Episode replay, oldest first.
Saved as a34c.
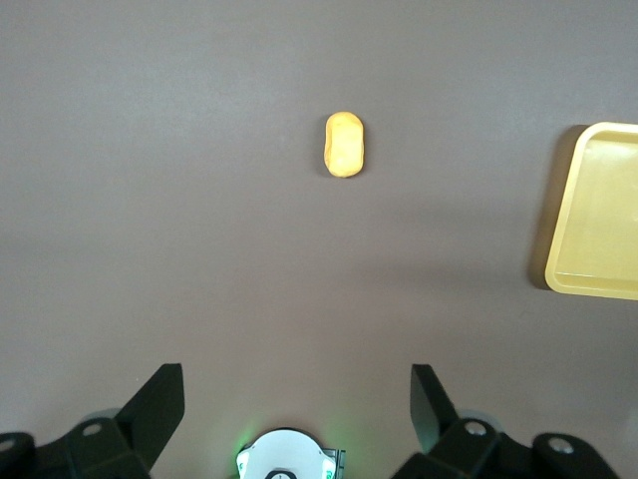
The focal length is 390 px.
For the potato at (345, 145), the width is 59 millimetres.
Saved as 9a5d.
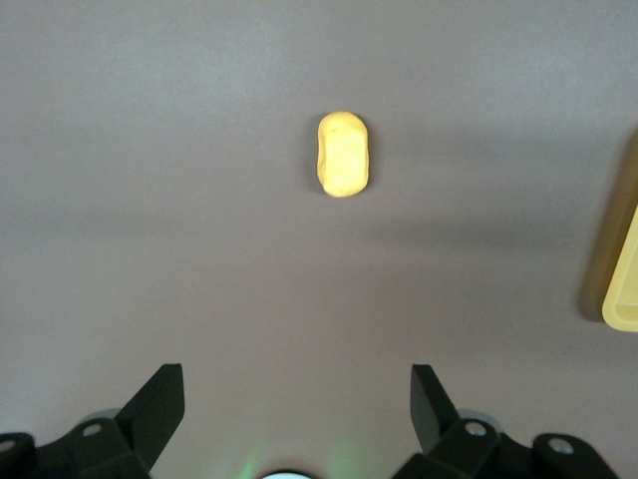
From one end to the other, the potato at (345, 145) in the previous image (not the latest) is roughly 93 millimetres.
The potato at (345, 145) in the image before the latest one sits 549 millimetres from the camera.
